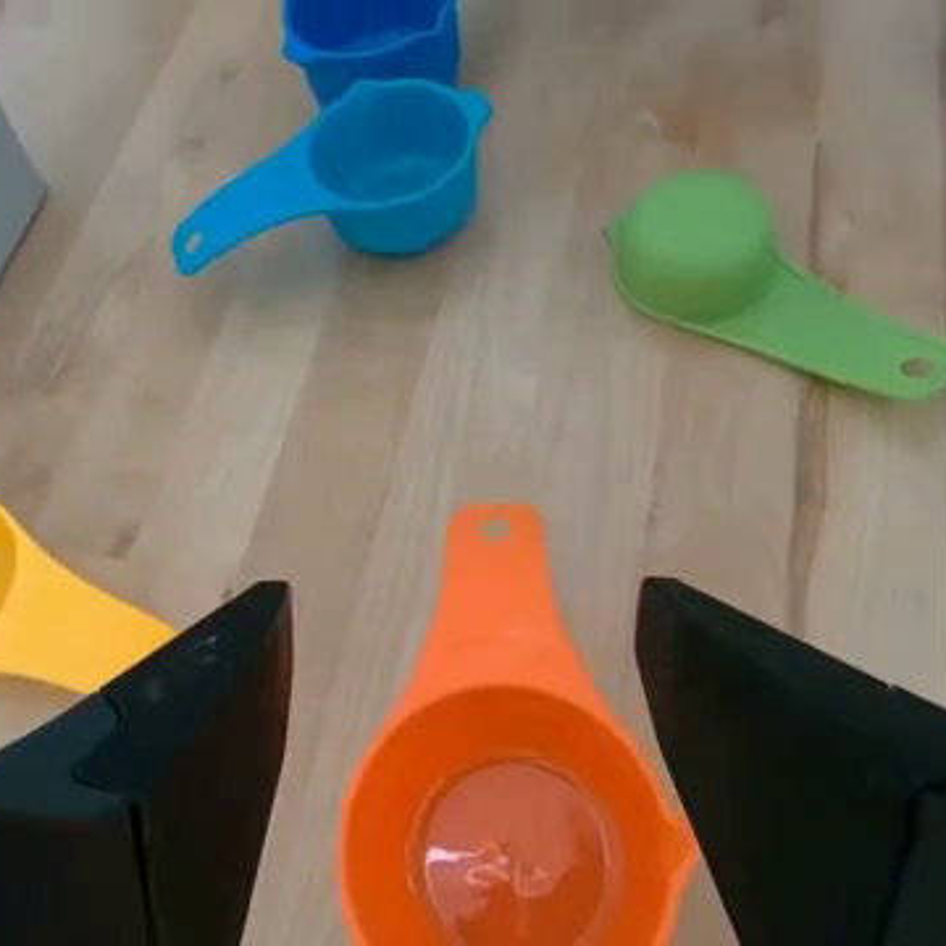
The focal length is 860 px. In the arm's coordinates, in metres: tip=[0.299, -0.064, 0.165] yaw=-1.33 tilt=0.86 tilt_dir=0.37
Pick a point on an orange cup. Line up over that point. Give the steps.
Orange cup: pixel (513, 821)
Spot straight below the gripper: (507, 812)
Error right in the picture ≈ 0.001 m
Error up in the picture ≈ -0.002 m
Picture right, in the arm's axes = (cos(yaw), sin(yaw)) = (cos(-1.33), sin(-1.33)) = (0.238, -0.971)
Picture up, in the arm's axes = (-sin(yaw), cos(yaw)) = (0.971, 0.238)
Move = error right × picture right + error up × picture up = 0.001 × (0.238, -0.971) + (-0.002) × (0.971, 0.238) = (-0.002, -0.001) m
Goal = tip + move = (0.299, -0.064) + (-0.002, -0.001) = (0.297, -0.065) m
Distance to move = √((-0.002)² + (-0.001)²) = 0.002 m
Lined up to begin with (within 0.02 m)? 0.002 < 0.02, so yes
